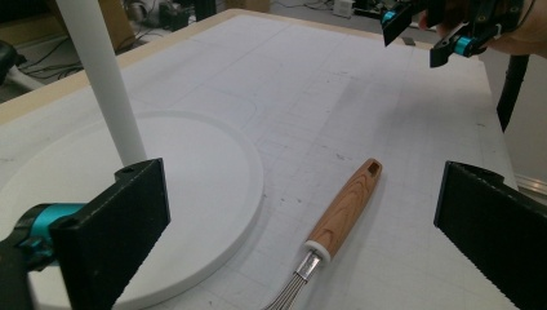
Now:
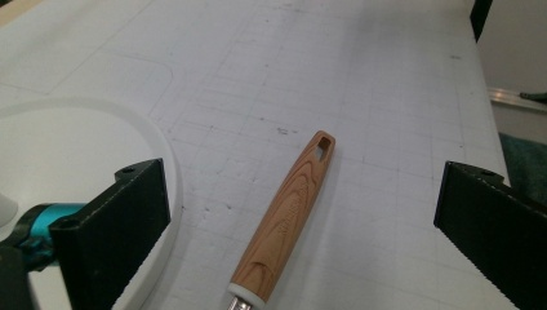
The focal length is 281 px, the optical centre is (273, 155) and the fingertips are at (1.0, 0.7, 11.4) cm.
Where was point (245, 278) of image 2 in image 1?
[319, 237]
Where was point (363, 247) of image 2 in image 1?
[403, 242]
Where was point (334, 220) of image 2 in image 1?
[380, 221]
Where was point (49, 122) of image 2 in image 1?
[170, 126]
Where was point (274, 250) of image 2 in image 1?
[339, 224]
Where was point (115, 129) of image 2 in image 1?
[218, 137]
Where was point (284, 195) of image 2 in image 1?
[345, 193]
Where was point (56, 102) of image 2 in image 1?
[175, 114]
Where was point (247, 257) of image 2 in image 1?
[319, 226]
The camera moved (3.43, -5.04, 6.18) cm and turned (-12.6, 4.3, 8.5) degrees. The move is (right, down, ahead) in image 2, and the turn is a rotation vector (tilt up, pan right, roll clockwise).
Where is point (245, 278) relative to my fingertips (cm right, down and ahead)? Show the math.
Same point in image 1: (319, 237)
Lens distortion: small
Corrected for the turn = (319, 237) rotated by (12.6, -4.3, -8.5) degrees = (303, 167)
Shift in y = 167 − 278 = -111 px
Pixels from centre = 167 − 155 = 12 px
Depth = (focal length × move down − pixels from centre × move ahead) / shift = (281 × (-5.04) − 12 × 6.18) / (-111) = (-1416.24 − 74.16) / (-111) = -1490.4 / (-111) = 13.4 cm
Right of the camera = (x − centre x) × depth / focal length = (245 − 273) × 13.4 / 281 = -1.3 cm
Down from the camera = (y − centre y) × depth / focal length = (278 − 155) × 13.4 / 281 = 5.9 cm
From the fingertips = (right, down, depth) − fingertips = (-1.3, 5.9, 13.4) − (1.0, 0.7, 11.4) = (-2.3, 5.2, 2.0) cm
Between the fingers? no
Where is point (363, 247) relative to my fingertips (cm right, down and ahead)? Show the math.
Same point in image 1: (403, 242)
Lens distortion: small
Corrected for the turn = (403, 242) rotated by (12.6, -4.3, -8.5) degrees = (380, 159)
Shift in y = 159 − 247 = -88 px
Pixels from centre = 159 − 155 = 4 px
Depth = (focal length × move down − pixels from centre × move ahead) / shift = (281 × (-5.04) − 4 × 6.18) / (-88) = (-1416.24 − 24.72) / (-88) = -1440.96 / (-88) = 16.4 cm
Right of the camera = (x − centre x) × depth / focal length = (363 − 273) × 16.4 / 281 = 5.3 cm
Down from the camera = (y − centre y) × depth / focal length = (247 − 155) × 16.4 / 281 = 5.4 cm
From the fingertips = (right, down, depth) − fingertips = (5.3, 5.4, 16.4) − (1.0, 0.7, 11.4) = (4.3, 4.7, 5.0) cm
Between the fingers? no
